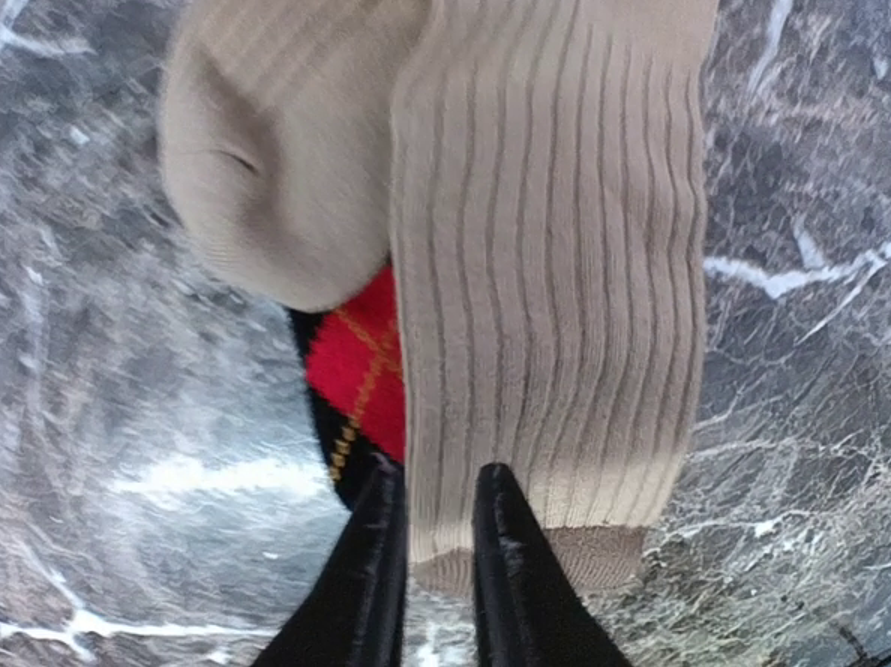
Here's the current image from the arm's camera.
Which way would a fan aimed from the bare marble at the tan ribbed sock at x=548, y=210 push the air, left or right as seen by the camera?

Right.

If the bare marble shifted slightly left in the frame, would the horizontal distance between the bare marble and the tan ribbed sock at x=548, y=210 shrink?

No.

